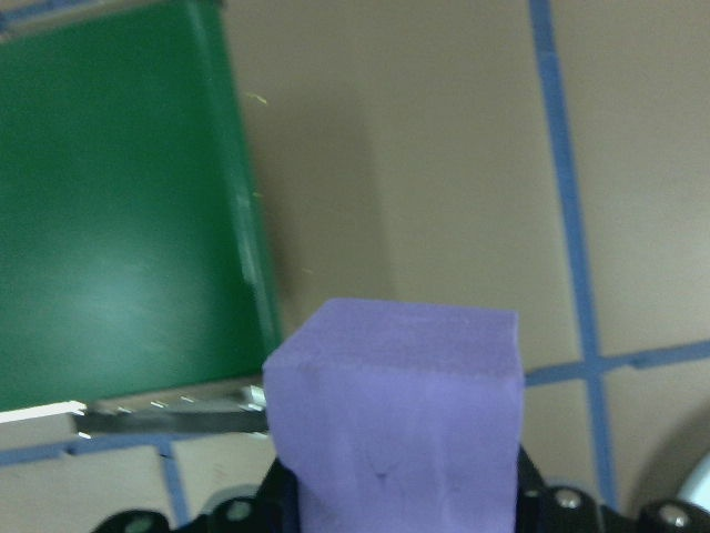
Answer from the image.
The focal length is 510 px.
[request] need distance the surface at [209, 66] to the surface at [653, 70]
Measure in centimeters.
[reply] 21.1 cm
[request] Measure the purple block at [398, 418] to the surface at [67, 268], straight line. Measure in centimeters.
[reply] 16.2 cm
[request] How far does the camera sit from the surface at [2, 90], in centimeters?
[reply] 20.2 cm
